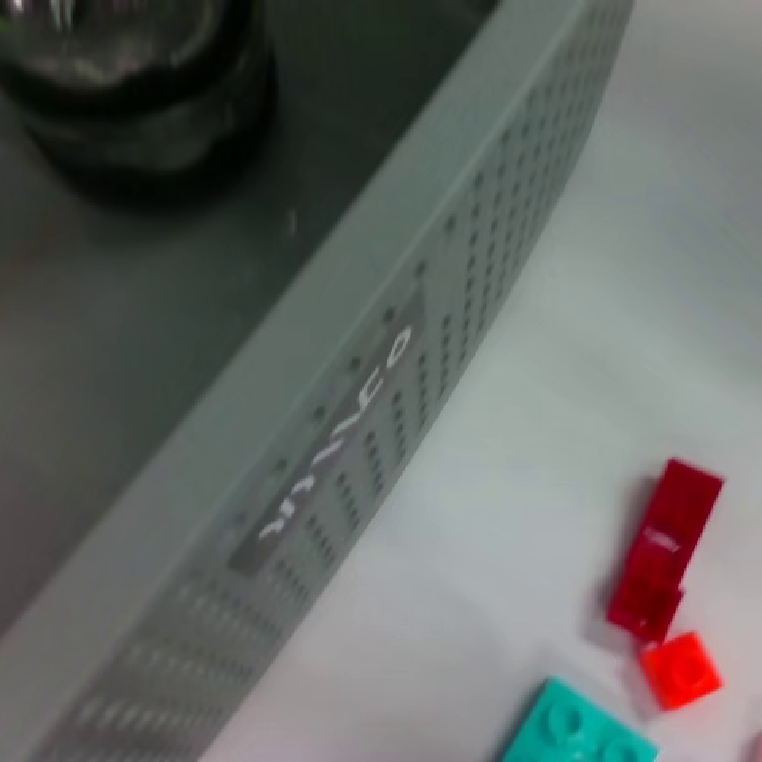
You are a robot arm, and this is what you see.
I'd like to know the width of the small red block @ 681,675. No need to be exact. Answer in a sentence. Side to side, the width of the small red block @ 681,675 is about 0.02 m.
